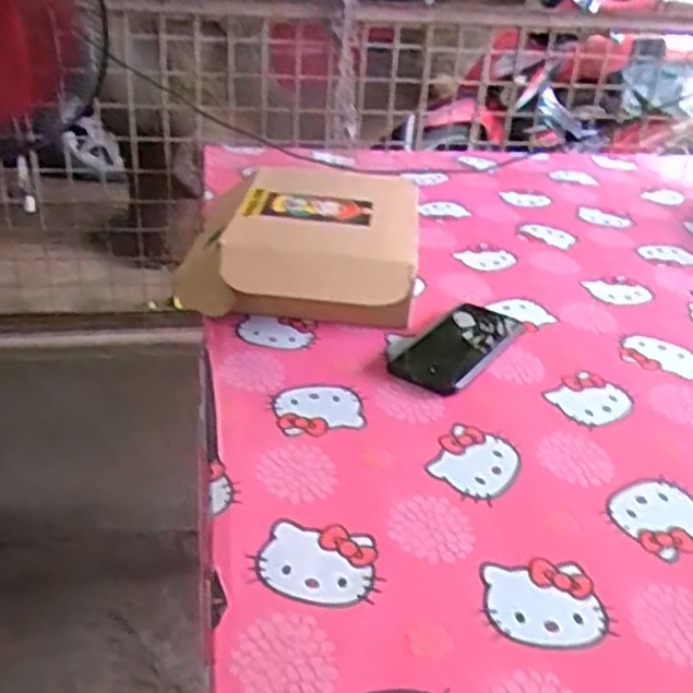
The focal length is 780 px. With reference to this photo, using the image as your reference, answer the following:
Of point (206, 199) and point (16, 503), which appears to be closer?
point (206, 199)

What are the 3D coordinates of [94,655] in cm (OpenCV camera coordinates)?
(-48.7, 59.6, 149.6)

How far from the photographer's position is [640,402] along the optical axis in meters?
0.733

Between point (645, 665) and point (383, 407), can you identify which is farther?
point (383, 407)

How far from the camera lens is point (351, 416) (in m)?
0.685

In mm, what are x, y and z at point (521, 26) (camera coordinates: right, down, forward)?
(304, -557, 1355)

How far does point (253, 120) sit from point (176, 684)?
3.413 feet

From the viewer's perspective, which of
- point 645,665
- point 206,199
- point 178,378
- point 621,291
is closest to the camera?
point 645,665

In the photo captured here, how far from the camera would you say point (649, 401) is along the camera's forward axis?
734mm

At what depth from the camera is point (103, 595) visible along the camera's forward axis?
5.098 ft

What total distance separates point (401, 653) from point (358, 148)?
1031 mm

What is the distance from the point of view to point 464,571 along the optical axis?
535 mm

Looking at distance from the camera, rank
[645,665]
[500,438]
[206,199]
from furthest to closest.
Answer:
[206,199] → [500,438] → [645,665]

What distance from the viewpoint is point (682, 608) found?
1.697ft

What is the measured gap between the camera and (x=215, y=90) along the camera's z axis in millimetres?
1709

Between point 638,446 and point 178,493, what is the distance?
1.152m

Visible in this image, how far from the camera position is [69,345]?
1.490m

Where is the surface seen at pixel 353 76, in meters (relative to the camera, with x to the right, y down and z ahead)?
(0.011, -0.459, 1.326)

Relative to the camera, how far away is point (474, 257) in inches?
38.54

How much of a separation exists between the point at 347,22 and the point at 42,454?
39.47 inches

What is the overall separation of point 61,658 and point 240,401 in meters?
1.074

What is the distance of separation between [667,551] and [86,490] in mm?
1292
